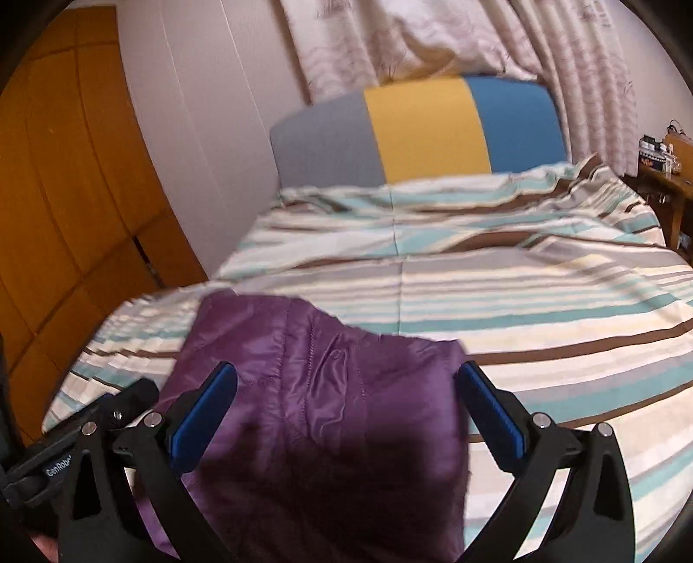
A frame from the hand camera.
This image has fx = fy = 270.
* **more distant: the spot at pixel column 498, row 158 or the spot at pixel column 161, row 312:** the spot at pixel column 498, row 158
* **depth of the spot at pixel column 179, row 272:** 1439 mm
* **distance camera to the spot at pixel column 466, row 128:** 705 mm
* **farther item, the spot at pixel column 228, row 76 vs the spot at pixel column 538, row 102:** the spot at pixel column 228, row 76
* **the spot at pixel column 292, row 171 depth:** 878 mm
